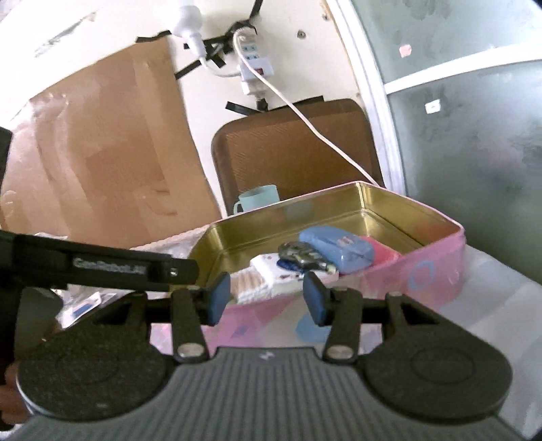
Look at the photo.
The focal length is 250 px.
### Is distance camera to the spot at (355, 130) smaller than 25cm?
Nope

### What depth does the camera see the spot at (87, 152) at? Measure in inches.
About 18.4in

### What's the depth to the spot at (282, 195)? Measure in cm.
About 53.6cm

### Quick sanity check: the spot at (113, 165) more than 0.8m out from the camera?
Nope

